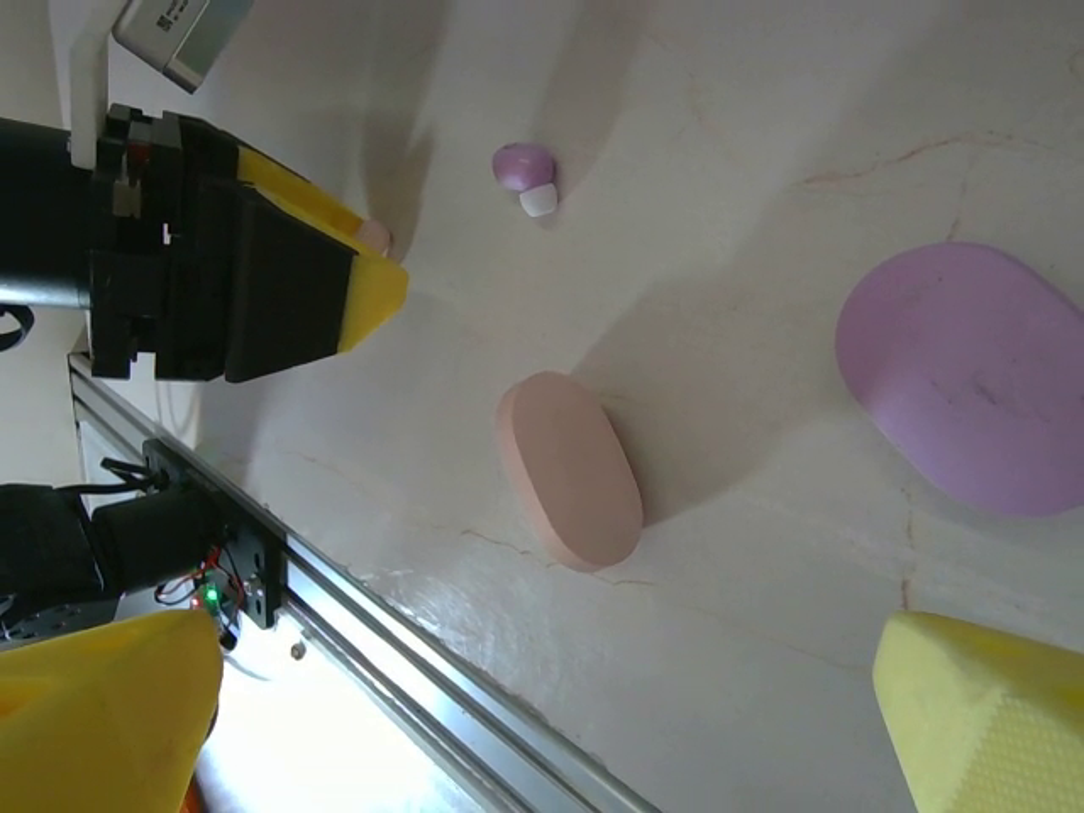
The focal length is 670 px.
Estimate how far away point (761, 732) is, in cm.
20.5
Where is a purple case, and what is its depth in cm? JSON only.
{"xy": [966, 373], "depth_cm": 12.9}
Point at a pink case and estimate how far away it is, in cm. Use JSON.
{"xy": [568, 470], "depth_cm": 18.7}
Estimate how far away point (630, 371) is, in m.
0.214
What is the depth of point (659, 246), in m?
0.199
